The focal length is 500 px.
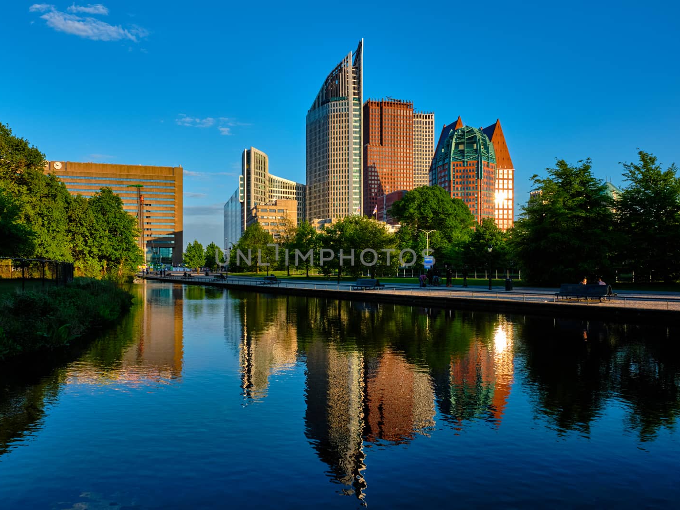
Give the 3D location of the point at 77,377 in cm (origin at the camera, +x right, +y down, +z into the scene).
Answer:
(-762, 357, 1443)

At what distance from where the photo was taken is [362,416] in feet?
36.1

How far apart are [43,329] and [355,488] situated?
16.5 metres

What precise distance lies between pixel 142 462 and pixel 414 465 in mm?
4516

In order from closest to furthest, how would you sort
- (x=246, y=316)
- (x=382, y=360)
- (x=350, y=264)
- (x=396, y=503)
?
(x=396, y=503) < (x=382, y=360) < (x=246, y=316) < (x=350, y=264)

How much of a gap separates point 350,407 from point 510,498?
16.1ft

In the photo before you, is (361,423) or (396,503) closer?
(396,503)

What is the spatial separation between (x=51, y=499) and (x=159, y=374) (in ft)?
26.8

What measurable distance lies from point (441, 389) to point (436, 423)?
2758 mm

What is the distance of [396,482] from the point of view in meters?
7.73

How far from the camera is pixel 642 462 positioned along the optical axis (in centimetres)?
859

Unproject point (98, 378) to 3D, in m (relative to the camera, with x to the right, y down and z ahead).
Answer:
(-6.95, 3.57, 14.32)

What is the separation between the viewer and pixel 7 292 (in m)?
22.1

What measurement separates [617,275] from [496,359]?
5301 cm

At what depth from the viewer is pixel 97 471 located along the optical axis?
26.1 ft

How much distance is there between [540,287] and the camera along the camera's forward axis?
53.1 m

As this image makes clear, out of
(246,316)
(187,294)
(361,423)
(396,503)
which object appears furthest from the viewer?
(187,294)

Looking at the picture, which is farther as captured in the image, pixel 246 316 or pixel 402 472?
pixel 246 316

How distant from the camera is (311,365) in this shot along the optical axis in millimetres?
16462

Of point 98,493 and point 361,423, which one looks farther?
point 361,423

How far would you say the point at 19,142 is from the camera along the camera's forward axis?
46660 mm

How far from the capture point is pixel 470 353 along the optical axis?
1856cm

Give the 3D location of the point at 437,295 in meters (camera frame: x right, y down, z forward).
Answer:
(8.19, 3.43, 42.79)
